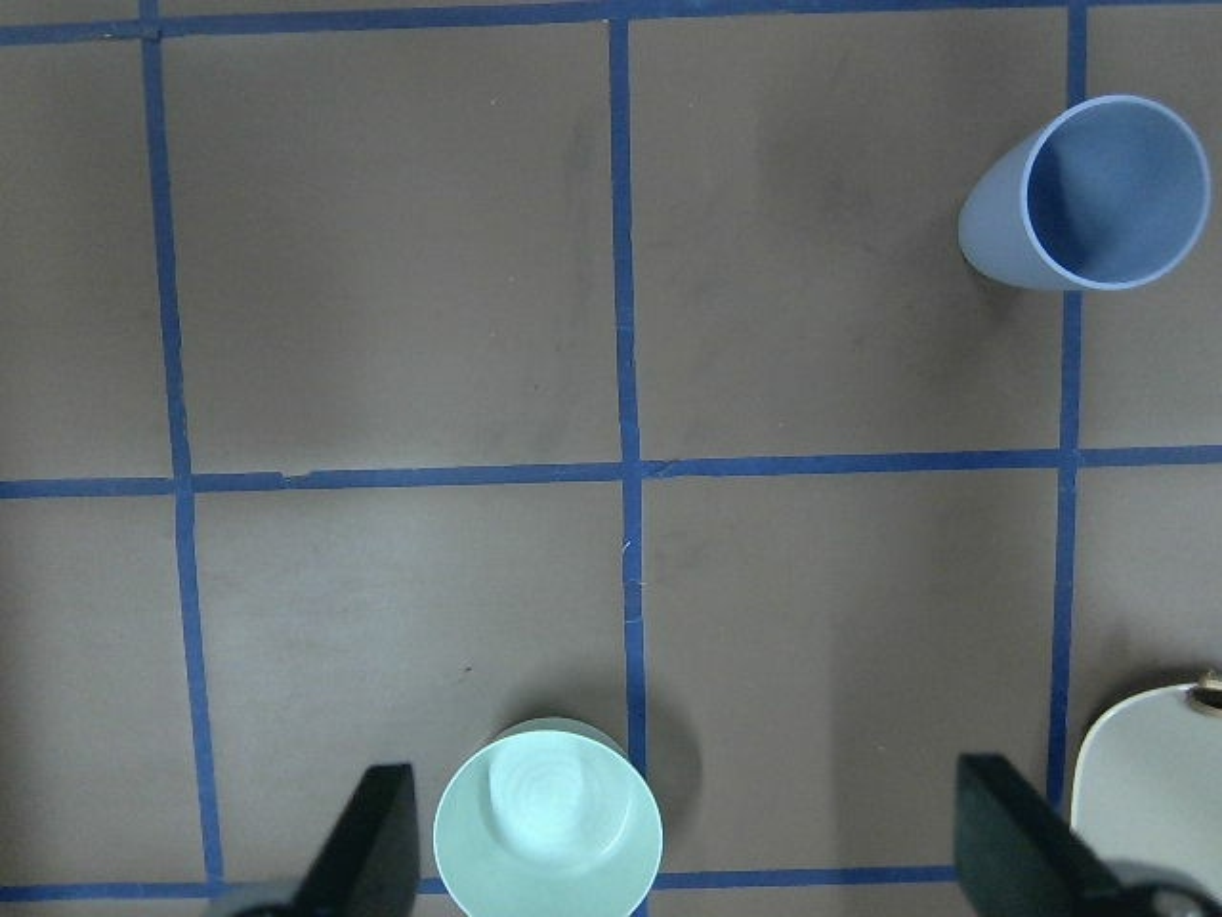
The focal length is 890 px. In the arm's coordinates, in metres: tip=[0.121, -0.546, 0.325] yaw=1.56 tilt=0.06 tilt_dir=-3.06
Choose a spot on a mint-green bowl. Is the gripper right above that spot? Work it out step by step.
Mint-green bowl: pixel (550, 824)
Going straight down, the gripper lands at: (642, 532)
Gap right in the picture: about -0.055 m
Gap up in the picture: about -0.167 m
Picture right, in the arm's axes = (cos(yaw), sin(yaw)) = (cos(1.56), sin(1.56)) = (0.011, 1.000)
Picture up, in the arm's axes = (-sin(yaw), cos(yaw)) = (-1.000, 0.011)
Move = gap right * picture right + gap up * picture up = -0.055 * (0.011, 1.000) + (-0.167) * (-1.000, 0.011) = (0.166, -0.057) m
New position = tip + move = (0.121, -0.546) + (0.166, -0.057) = (0.287, -0.603) m
Distance to move = sqrt(0.166^2 + (-0.057)^2) = 0.176 m
Lined up (within 0.02 m)? 0.176 >= 0.02, so no
